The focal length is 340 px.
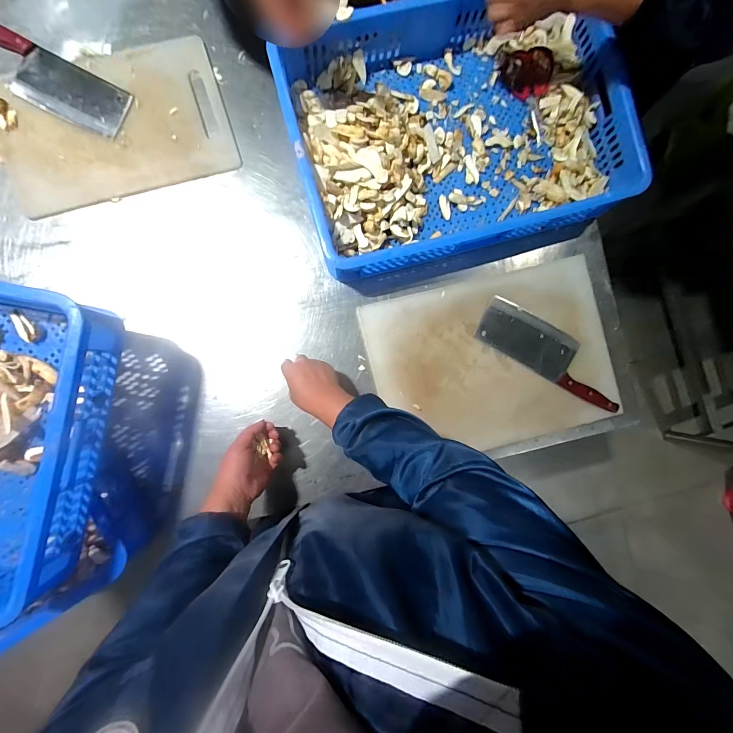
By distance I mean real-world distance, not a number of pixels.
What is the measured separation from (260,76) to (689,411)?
74.12 inches

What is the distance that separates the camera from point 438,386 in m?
0.646

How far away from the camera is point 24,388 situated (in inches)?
19.50

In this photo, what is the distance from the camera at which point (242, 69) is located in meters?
0.652

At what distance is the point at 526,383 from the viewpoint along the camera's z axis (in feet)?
2.122

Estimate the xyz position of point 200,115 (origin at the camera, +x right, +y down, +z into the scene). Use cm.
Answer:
(-31.1, -47.1, 64.5)

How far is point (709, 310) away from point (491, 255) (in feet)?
4.005

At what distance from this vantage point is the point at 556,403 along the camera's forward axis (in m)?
0.646

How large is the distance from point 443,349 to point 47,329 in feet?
2.082

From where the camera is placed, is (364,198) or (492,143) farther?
(492,143)

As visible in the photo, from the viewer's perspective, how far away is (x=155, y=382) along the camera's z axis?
0.629m

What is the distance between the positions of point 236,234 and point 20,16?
0.535 meters

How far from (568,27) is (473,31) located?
181 millimetres

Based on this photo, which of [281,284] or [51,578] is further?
[281,284]

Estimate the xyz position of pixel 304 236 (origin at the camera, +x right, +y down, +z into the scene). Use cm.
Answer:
(-11.6, -24.5, 64.6)

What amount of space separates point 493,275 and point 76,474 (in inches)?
29.88

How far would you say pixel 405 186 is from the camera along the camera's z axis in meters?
0.612

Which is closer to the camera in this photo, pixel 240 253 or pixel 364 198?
pixel 364 198

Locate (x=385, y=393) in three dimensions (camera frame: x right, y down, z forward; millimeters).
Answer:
(36, 51, 642)

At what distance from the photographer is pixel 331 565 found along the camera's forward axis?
0.800ft

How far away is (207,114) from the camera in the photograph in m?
0.648
